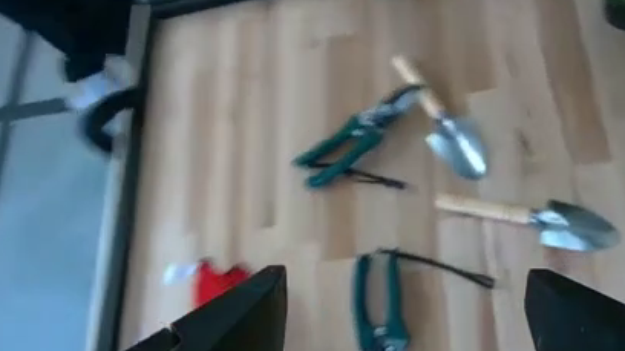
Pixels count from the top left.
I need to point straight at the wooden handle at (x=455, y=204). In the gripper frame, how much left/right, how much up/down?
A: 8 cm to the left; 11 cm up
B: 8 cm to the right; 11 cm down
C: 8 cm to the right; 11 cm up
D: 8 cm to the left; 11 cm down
B: 8 cm to the right; 11 cm down
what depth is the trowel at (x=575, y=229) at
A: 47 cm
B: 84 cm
A: 47 cm
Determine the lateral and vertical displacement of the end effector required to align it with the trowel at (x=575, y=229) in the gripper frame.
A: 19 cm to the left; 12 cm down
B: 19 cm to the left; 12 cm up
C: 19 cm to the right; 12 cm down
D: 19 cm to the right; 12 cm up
C: 19 cm to the right; 12 cm down
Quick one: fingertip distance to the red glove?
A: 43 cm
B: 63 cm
A: 43 cm
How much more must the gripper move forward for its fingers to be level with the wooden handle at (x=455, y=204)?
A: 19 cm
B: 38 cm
B: 38 cm
